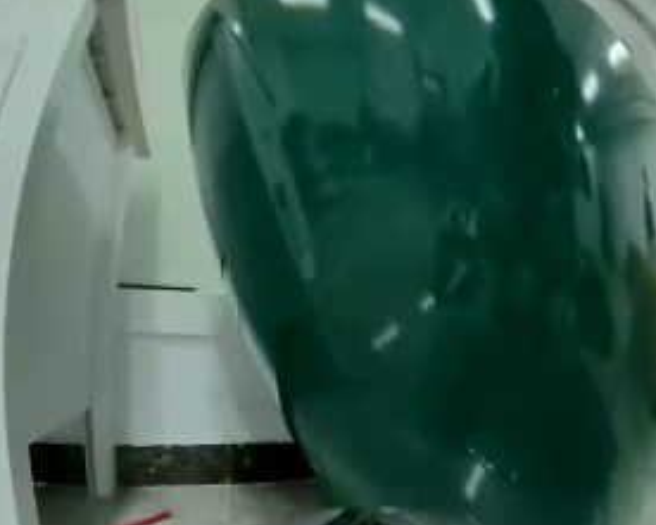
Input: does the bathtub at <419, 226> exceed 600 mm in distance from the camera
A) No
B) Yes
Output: A)
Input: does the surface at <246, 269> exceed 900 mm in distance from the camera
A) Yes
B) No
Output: B)
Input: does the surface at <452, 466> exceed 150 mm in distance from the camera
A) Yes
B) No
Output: A)
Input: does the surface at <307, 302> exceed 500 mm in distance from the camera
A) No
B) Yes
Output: A)
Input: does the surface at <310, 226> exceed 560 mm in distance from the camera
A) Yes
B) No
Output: B)
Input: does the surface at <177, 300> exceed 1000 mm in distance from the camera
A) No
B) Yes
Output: A)
